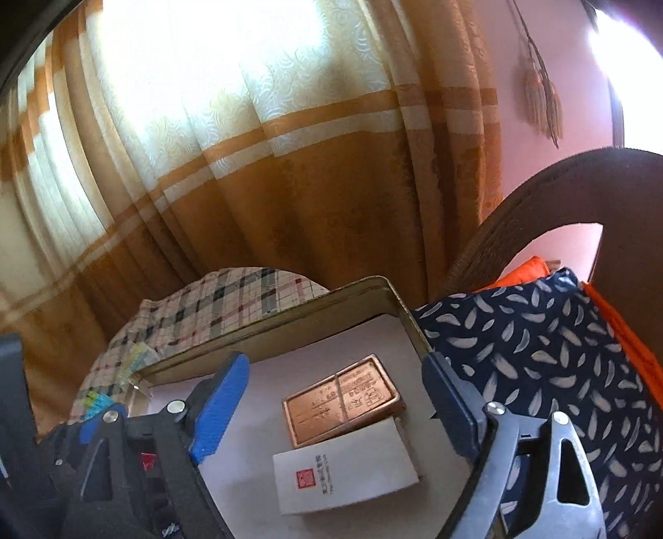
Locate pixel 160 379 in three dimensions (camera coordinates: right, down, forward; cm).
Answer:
(-19.0, 10.3, 21.8)

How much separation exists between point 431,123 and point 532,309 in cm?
27.6

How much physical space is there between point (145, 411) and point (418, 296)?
0.506 meters

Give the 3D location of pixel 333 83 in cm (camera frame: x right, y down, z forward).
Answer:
(-0.1, -35.8, 34.5)

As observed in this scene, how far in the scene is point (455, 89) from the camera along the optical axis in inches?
8.88

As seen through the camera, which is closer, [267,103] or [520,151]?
[267,103]

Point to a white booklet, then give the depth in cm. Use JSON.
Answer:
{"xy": [344, 473], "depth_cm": 10.4}

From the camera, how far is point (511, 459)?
0.045 metres

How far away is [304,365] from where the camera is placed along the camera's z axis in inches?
7.96

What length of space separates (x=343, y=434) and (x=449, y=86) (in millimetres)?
386

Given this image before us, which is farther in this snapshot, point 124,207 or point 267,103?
point 124,207

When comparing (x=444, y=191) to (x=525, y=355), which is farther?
(x=444, y=191)

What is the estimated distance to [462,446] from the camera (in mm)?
62

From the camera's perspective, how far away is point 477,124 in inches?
9.60

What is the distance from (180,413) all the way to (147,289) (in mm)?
877

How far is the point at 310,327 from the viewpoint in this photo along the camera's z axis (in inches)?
8.05

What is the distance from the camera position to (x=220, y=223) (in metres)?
0.530

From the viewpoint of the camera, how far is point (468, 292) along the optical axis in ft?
1.066
